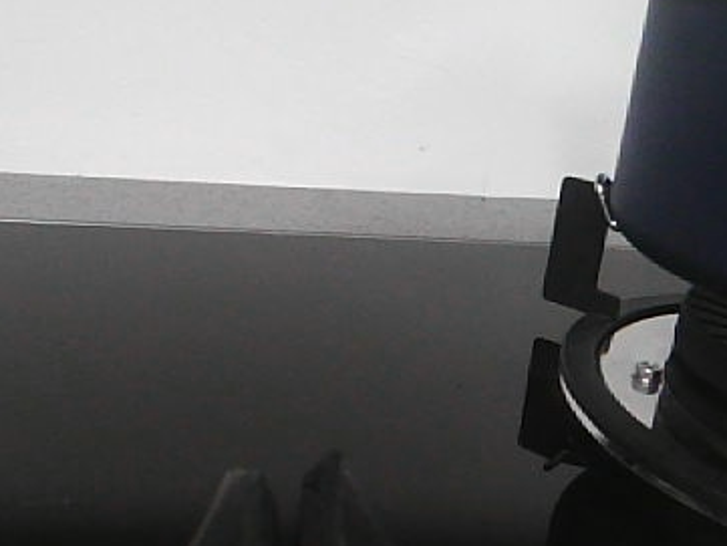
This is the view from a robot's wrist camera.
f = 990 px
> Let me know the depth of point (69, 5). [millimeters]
515 millimeters from the camera.
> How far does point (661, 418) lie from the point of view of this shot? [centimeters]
It's about 32.1 centimeters away.
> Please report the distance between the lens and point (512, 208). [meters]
About 0.559 meters.
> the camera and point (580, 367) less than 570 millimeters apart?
Yes
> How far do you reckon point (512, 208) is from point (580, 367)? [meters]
0.220 meters or so.
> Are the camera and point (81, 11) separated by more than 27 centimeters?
Yes
